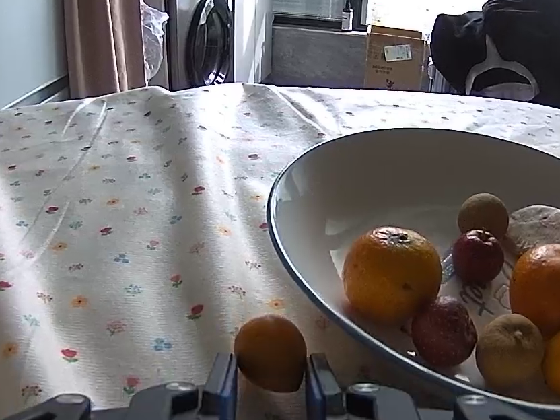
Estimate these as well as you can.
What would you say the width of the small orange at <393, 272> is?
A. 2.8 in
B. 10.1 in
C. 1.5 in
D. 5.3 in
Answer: C.
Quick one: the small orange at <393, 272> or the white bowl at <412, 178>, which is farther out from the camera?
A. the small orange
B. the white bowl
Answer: B.
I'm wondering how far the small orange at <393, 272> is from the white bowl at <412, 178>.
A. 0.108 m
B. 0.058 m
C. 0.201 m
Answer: A.
